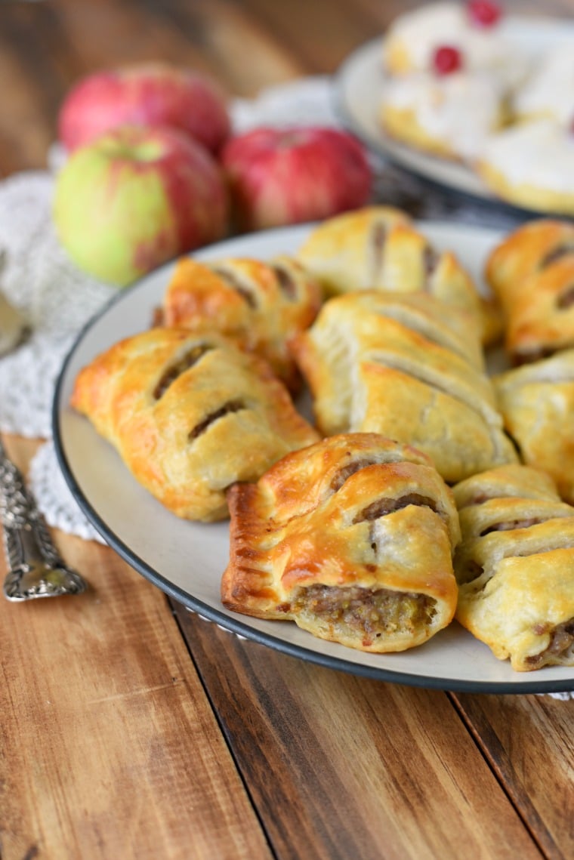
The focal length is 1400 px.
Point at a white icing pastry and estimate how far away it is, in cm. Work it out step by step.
Location: (450, 106)
Endpoints: (384, 88), (500, 121)
Size in the image = sqrt((500 - 384)**2 + (121 - 88)**2) = 121 px
Real size ~ 5.7 cm
Depth = focal length * real size / size in the image = 1400 * 5.7 / 121 = 66.0 cm
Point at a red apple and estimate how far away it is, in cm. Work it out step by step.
Location: (137, 202)
Endpoints: (57, 229), (220, 173)
Size in the image = sqrt((220 - 57)**2 + (229 - 173)**2) = 172 px
Real size ~ 7.4 cm
Depth = focal length * real size / size in the image = 1400 * 7.4 / 172 = 60.2 cm
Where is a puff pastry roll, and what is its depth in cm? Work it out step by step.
Location: (190, 416)
Endpoints: (80, 373), (309, 444)
Size in the image = sqrt((309 - 80)**2 + (444 - 373)**2) = 240 px
Real size ~ 8.1 cm
Depth = focal length * real size / size in the image = 1400 * 8.1 / 240 = 47.2 cm
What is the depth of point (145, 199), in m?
0.59
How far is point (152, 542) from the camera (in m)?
0.46
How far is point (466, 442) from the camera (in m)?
0.48
